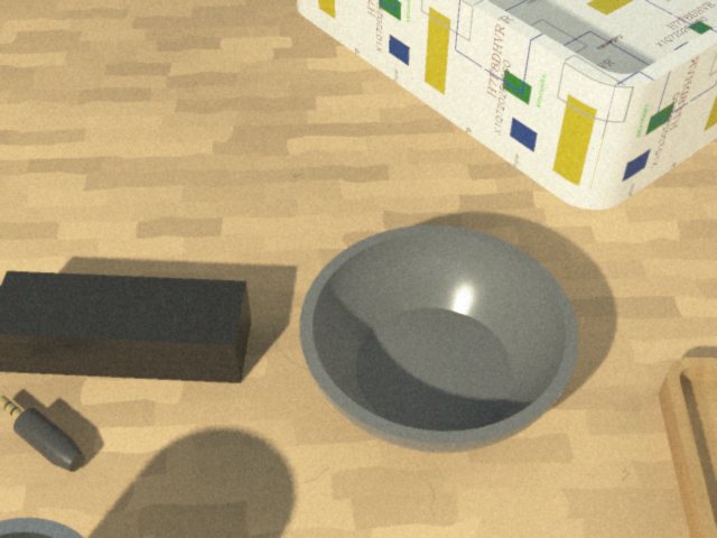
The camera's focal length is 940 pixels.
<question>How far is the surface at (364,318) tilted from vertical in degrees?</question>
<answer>42°.</answer>
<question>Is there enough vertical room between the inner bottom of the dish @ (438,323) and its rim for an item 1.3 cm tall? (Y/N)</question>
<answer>Y.</answer>
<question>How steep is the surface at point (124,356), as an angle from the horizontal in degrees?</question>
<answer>90°.</answer>
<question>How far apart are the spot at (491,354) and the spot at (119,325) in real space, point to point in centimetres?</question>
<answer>13.3 cm.</answer>
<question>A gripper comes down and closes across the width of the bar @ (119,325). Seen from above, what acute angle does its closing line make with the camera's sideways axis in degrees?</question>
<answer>87°.</answer>
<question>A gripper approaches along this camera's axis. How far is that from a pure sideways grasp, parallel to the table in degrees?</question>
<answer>48°.</answer>
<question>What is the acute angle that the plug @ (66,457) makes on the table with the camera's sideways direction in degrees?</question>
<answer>38°.</answer>
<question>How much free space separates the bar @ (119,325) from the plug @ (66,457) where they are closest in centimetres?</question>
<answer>1.4 cm.</answer>
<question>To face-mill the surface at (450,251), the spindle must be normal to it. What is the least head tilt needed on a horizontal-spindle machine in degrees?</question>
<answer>21°.</answer>
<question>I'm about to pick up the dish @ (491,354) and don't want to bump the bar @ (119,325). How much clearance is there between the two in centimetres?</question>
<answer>2.2 cm.</answer>
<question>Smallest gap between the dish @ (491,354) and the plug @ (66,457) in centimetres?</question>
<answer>7.9 cm.</answer>
